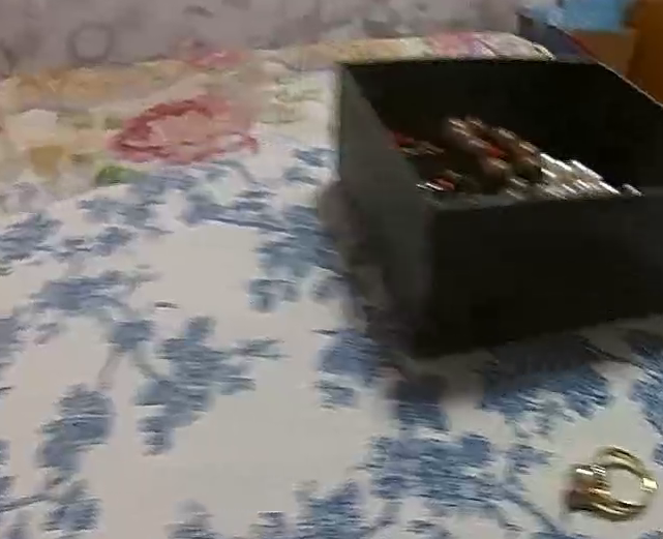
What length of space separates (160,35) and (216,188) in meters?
1.830

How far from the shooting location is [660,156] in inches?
9.51

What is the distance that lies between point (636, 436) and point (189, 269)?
17.3 centimetres

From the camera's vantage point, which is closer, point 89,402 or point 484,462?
point 484,462

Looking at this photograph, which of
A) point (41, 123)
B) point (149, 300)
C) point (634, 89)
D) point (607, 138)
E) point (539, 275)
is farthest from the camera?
point (41, 123)

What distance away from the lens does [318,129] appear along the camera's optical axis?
3.338 feet

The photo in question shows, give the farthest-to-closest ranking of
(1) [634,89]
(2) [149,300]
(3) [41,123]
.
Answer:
(3) [41,123] → (1) [634,89] → (2) [149,300]

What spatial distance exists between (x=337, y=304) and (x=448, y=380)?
52 millimetres

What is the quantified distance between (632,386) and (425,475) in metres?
0.078

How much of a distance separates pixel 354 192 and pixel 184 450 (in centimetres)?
12.5

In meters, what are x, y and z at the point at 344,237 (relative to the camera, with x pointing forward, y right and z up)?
(0.258, 0.005, 0.013)

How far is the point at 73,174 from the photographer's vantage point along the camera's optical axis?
940 mm

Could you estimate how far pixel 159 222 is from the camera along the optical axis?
27.6cm

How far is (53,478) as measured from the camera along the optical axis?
173mm

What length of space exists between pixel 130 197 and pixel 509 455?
0.704 ft

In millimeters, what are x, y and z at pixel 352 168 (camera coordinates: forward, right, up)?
(251, 7, 40)

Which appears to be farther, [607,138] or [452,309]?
[607,138]

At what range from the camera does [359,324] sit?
0.710 ft

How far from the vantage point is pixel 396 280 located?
211 millimetres

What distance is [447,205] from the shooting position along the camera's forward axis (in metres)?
0.167

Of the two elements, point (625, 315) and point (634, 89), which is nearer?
point (625, 315)

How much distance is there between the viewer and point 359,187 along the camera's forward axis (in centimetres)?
24.6

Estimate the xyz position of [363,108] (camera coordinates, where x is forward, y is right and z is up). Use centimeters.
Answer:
(22.2, 0.9, 5.7)
